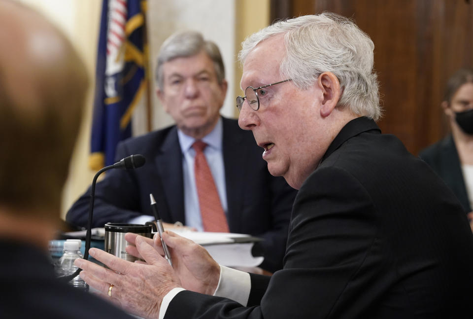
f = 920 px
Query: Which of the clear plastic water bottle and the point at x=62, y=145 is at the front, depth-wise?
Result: The point at x=62, y=145.
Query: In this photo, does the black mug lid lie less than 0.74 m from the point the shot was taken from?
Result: No.
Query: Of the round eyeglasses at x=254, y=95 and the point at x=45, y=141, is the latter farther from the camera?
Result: No.
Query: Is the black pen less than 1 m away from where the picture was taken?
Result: No.
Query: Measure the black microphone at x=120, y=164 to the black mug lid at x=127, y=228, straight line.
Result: 0.1 m.
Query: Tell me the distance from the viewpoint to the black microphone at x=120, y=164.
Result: 1.5 m.
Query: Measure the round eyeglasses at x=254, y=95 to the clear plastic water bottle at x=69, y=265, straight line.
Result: 0.4 m.
